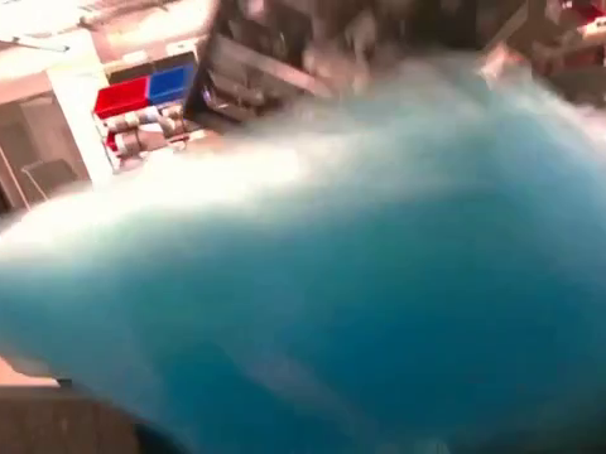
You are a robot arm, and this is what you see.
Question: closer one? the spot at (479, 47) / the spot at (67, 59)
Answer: the spot at (479, 47)

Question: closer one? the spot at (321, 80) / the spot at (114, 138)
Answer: the spot at (321, 80)

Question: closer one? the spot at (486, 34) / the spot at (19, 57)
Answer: the spot at (486, 34)

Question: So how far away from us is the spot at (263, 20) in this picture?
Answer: ~15.0 cm

